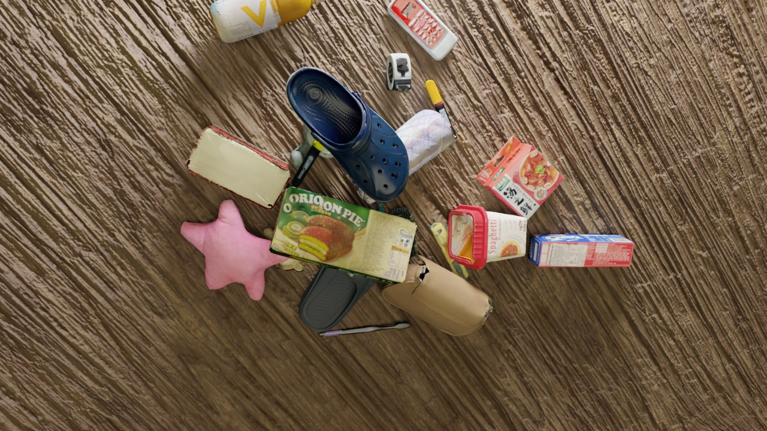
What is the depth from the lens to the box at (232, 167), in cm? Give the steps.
Edge pixels: (195, 145), (284, 190)
Real size across the line of sight ≈ 17.5 cm
Size in pixels = √((284 - 195)² + (190 - 145)²) = 100 px
Focal length ≈ 550 px
Distance from the camera = focal length × real size / size in pixels = 550 × 17.5 / 100 = 96.2 cm
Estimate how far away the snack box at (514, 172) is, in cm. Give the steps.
Edge pixels: (495, 154), (546, 199)
Real size across the line of sight ≈ 13.3 cm
Size in pixels = √((546 - 495)² + (199 - 154)²) = 68 px
Distance from the camera = focal length × real size / size in pixels = 550 × 13.3 / 68 = 107.6 cm
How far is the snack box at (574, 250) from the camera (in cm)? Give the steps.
Edge pixels: (529, 250), (633, 250)
Real size across the line of sight ≈ 21.3 cm
Size in pixels = 633 - 529 = 104 px
Distance from the camera = focal length × real size / size in pixels = 550 × 21.3 / 104 = 112.6 cm
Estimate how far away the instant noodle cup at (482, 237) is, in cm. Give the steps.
Edge pixels: (448, 238), (526, 238)
Real size across the line of sight ≈ 15.0 cm
Size in pixels = 526 - 448 = 78 px
Distance from the camera = focal length × real size / size in pixels = 550 × 15.0 / 78 = 105.8 cm
